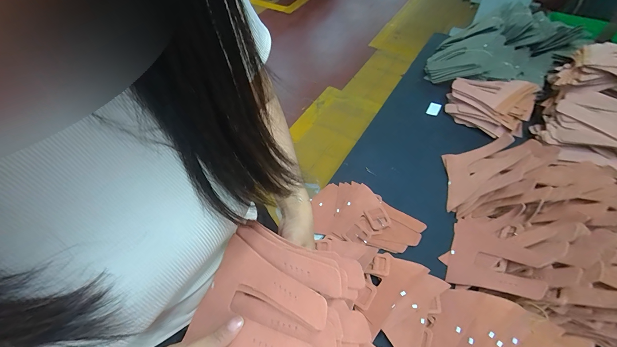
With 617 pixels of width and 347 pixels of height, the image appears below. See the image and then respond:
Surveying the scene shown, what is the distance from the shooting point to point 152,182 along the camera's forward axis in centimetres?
20.2

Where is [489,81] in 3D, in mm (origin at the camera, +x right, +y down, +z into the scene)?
(497, -253, 749)

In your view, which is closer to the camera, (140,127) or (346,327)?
(140,127)

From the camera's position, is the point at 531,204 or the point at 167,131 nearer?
the point at 167,131

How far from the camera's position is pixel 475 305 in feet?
1.508

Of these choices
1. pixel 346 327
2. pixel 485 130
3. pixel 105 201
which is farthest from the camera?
pixel 485 130

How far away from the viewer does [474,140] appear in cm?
74.1

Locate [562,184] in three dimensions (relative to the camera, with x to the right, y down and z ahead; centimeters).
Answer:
(49.0, 2.1, 52.7)

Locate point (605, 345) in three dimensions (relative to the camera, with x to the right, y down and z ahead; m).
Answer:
(0.486, 0.281, 0.446)

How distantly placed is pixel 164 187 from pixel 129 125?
51 millimetres

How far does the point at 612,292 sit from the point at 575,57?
0.639m

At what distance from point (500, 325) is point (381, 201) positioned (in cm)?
30.0

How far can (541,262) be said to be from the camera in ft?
1.435

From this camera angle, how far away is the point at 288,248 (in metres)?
0.315

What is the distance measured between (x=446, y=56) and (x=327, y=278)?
85.6cm

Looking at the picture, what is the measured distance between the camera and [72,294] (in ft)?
0.563

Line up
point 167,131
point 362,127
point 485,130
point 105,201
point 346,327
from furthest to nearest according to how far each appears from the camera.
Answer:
point 362,127 > point 485,130 > point 346,327 > point 167,131 > point 105,201

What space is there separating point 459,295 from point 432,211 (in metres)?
0.212

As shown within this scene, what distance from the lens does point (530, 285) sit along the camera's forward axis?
455mm

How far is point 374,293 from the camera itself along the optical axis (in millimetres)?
507

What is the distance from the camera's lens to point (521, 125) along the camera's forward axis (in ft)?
2.373

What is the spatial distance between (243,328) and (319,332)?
81 millimetres

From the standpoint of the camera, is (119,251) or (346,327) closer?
(119,251)
